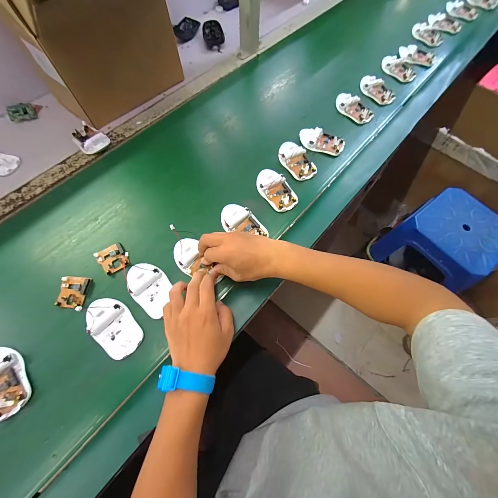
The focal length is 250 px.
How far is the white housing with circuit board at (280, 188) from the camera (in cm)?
48.2
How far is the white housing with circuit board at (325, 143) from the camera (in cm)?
54.6
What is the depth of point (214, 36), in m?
0.718
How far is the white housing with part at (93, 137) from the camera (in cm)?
54.5
